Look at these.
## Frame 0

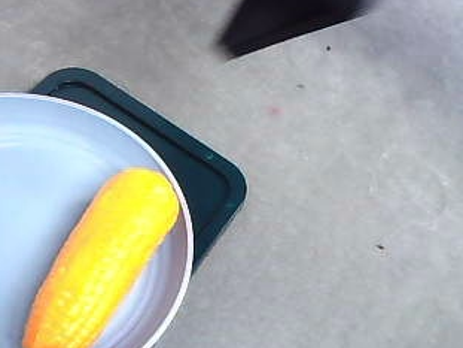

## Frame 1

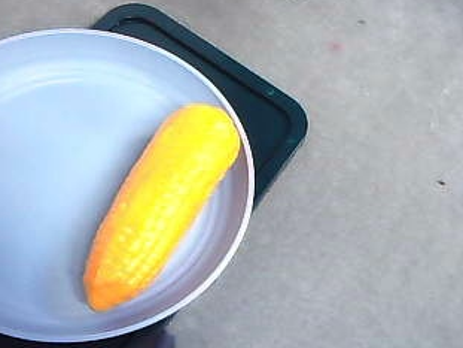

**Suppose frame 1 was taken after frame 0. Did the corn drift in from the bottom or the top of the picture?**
The bottom

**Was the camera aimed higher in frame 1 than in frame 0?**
No

